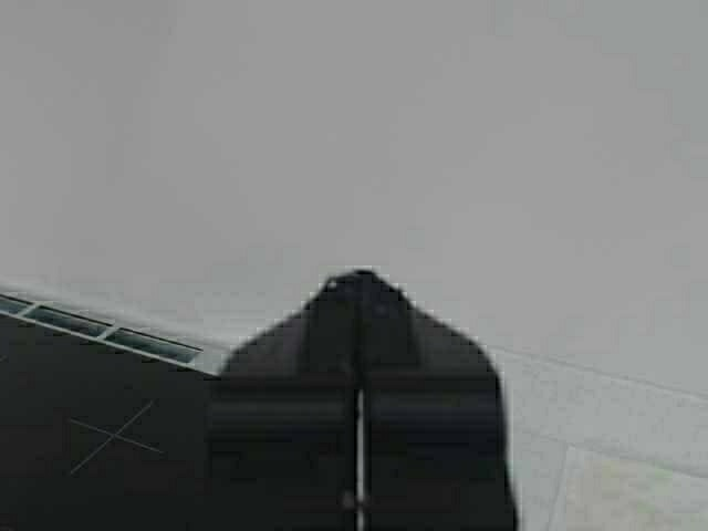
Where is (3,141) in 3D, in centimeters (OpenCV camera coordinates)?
(-51.5, -14.5, 95.2)

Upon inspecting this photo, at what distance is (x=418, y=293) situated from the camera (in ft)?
2.314

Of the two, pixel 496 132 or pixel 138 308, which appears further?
pixel 138 308

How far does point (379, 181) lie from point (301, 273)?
15.8cm

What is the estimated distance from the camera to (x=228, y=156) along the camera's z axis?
743mm

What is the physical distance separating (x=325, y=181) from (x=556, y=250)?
23.1cm

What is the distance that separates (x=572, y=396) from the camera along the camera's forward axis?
2.229 feet

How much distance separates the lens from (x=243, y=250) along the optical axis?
0.792m

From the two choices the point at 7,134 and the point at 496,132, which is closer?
the point at 496,132

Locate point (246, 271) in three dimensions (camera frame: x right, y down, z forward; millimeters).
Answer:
(-158, 27, 806)

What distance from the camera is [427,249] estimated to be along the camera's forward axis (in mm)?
671

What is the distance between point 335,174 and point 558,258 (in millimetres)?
223

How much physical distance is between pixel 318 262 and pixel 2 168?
0.537 m

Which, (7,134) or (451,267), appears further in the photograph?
(7,134)

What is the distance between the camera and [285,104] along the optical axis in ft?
2.216

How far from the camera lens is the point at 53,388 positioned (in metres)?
0.802

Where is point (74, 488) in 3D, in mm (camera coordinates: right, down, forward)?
(-294, 228, 667)

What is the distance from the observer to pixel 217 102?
0.719 meters

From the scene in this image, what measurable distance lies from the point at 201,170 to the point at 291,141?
0.451ft

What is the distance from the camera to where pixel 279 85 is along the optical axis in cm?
67.2

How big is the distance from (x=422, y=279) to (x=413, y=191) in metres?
0.091
